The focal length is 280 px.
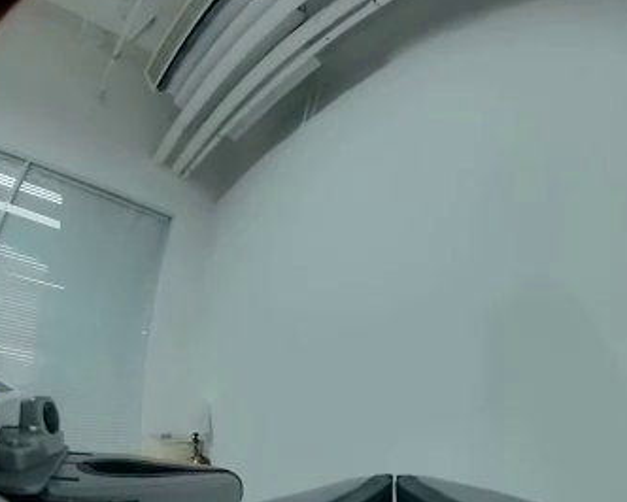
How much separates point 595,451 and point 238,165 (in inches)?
99.61

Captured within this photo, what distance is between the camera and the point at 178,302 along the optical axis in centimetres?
191.1

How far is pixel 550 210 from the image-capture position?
0.536m

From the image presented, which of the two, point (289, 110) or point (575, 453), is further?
point (289, 110)

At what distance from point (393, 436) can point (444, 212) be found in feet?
2.084

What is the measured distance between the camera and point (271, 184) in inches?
67.24

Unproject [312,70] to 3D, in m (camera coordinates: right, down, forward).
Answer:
(-0.049, -1.026, 1.624)

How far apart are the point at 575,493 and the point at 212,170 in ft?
9.143

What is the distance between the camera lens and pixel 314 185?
134.3 centimetres

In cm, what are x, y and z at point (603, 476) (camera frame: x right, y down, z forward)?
(50.8, 38.4, 22.9)

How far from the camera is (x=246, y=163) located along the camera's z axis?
7.234 ft

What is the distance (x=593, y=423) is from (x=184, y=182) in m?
2.619

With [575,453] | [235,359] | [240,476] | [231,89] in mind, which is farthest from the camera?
[231,89]

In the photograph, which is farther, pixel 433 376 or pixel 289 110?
pixel 289 110

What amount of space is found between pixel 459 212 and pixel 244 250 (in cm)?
119.5

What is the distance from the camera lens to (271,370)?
1088mm

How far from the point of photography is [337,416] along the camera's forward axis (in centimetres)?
76.2

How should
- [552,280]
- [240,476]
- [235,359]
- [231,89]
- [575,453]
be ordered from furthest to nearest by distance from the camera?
[231,89] > [235,359] > [240,476] > [552,280] > [575,453]

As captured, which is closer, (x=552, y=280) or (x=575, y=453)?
(x=575, y=453)

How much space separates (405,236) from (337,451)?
0.684 m

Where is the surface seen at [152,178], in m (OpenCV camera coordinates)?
(-1.164, -0.553, 2.112)

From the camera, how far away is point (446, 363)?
0.580m

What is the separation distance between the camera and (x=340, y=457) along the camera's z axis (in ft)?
2.273
